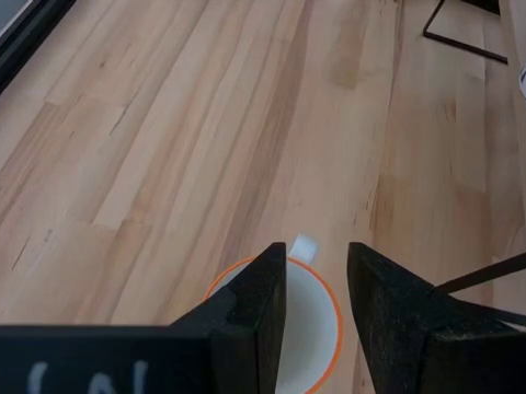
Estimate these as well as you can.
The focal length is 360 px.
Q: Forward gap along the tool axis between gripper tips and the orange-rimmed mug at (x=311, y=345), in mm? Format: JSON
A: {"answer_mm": 74}
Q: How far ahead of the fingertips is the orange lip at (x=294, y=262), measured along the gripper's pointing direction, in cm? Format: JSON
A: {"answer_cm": 10.3}
